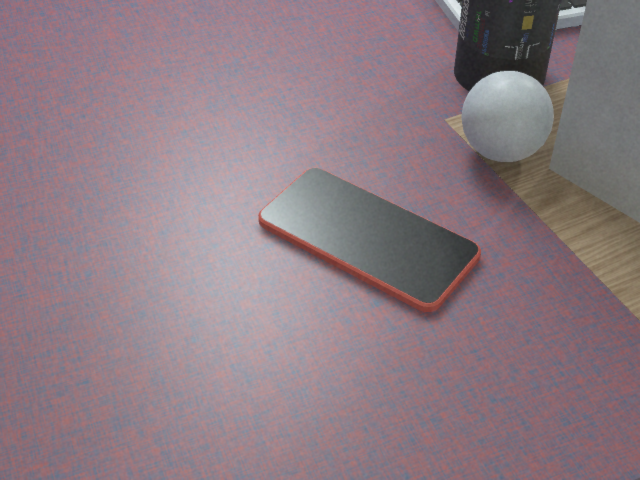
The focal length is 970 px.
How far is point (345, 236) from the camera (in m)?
0.661
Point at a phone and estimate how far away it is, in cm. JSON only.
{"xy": [371, 238], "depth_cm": 66.0}
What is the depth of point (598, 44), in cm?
63.4
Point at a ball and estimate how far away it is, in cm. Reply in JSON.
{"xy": [507, 116], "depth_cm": 68.2}
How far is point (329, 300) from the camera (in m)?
0.631
